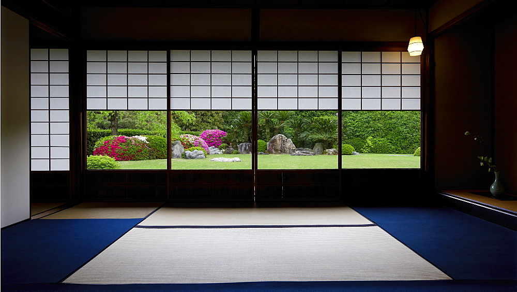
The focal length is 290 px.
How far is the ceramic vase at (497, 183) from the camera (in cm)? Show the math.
Endpoints: (494, 171), (500, 195)
Real size: about 33.0 cm
Size in the image = sqrt((500 - 494)^2 + (195 - 171)^2) = 25 px
Depth = focal length * real size / size in the image = 290 * 33.0 / 25 = 382.8 cm
